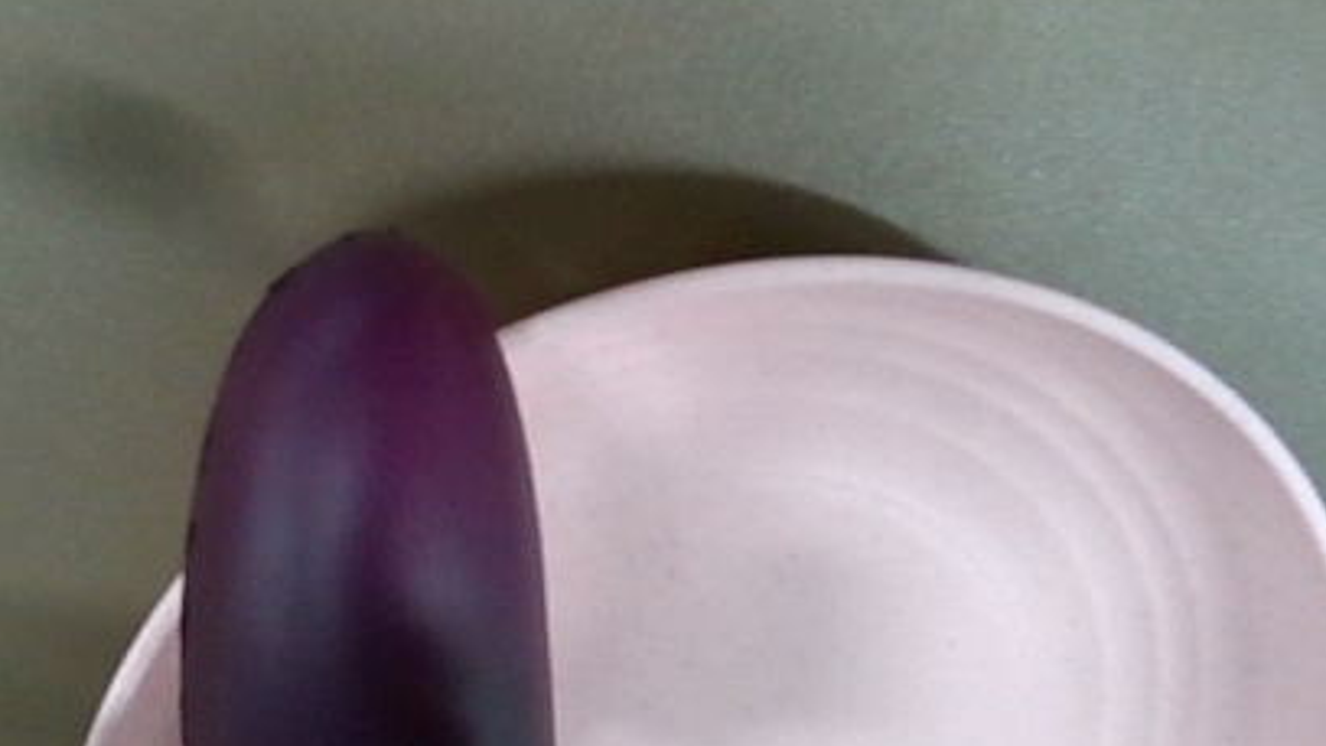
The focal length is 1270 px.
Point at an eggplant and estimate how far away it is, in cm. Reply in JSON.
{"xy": [373, 692], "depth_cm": 11.5}
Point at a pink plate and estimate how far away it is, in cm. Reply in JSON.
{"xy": [959, 630], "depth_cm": 20.2}
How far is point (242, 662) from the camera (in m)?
0.118
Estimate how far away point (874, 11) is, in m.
0.168
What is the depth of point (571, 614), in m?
0.191
